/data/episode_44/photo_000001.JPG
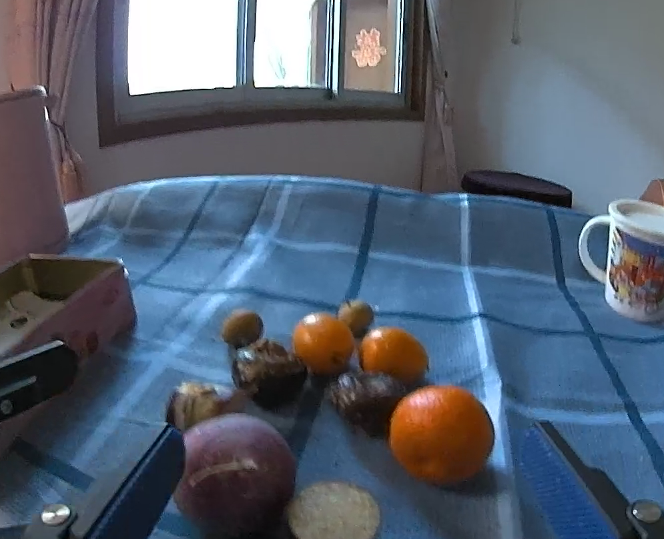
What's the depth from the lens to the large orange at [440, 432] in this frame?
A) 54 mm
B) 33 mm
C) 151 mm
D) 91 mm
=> C)
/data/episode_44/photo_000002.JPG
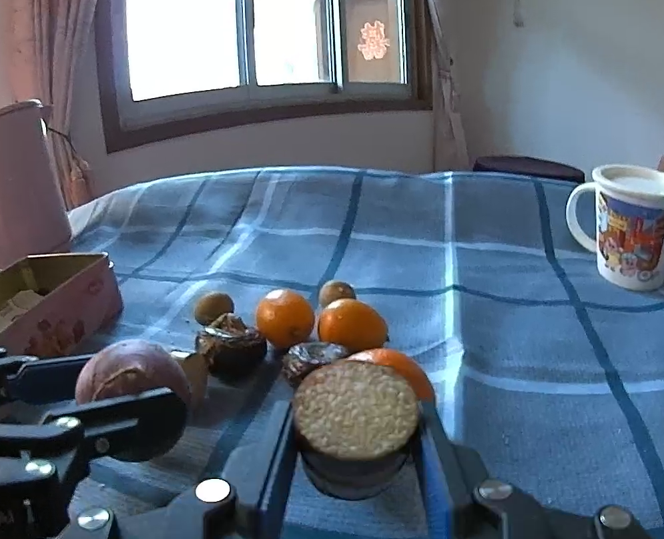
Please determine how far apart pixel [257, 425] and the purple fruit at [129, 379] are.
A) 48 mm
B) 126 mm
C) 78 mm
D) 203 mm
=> C)
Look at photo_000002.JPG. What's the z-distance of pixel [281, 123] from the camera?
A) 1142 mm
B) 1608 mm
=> B)
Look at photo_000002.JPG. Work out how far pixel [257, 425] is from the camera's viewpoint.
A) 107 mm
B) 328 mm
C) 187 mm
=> C)
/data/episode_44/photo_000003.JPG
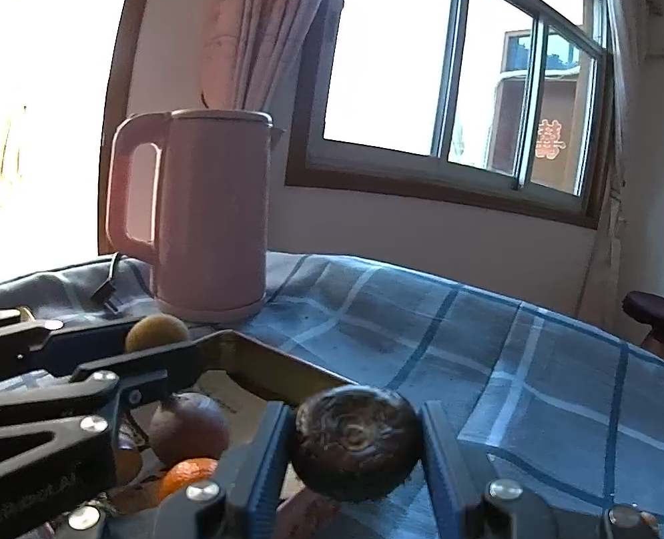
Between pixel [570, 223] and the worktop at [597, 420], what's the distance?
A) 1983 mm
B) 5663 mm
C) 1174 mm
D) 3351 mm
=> A)
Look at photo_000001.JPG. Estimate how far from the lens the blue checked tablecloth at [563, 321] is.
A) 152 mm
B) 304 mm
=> B)
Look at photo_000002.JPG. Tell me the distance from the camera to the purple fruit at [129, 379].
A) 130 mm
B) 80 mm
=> A)
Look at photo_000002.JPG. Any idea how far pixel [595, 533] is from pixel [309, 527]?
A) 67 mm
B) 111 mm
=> B)
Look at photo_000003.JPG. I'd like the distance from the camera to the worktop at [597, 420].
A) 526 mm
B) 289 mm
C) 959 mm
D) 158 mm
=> B)
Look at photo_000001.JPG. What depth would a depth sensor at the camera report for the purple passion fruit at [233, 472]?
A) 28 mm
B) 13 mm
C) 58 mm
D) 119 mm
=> D)
